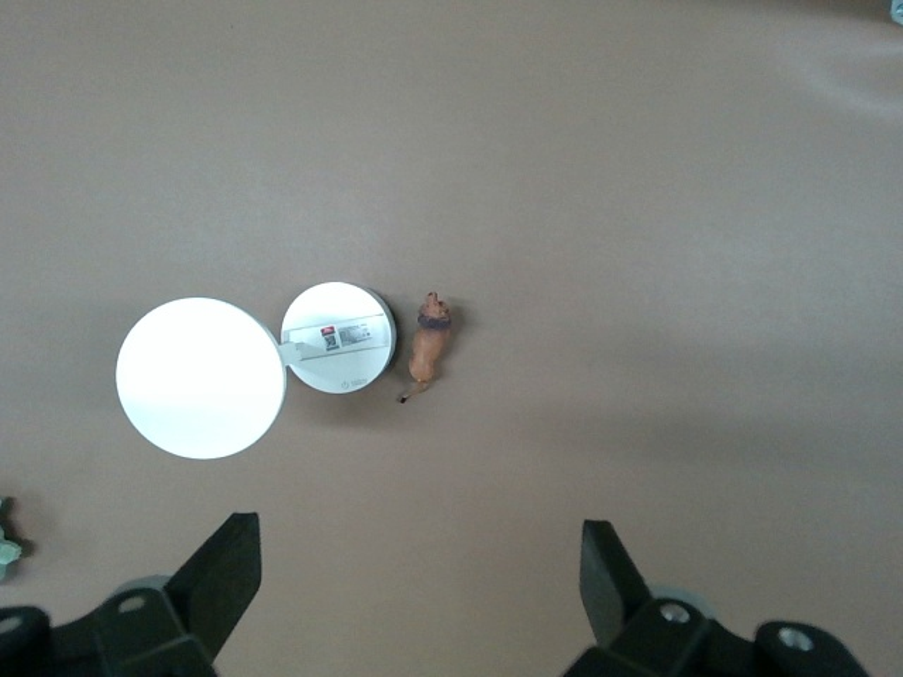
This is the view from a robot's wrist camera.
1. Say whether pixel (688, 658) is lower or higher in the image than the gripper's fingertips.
lower
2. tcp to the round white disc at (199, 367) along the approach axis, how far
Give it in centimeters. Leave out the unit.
22.5
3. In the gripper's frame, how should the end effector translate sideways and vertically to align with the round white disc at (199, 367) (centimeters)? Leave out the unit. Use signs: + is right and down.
-17.2, -2.6
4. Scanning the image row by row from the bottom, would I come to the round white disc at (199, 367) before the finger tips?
no
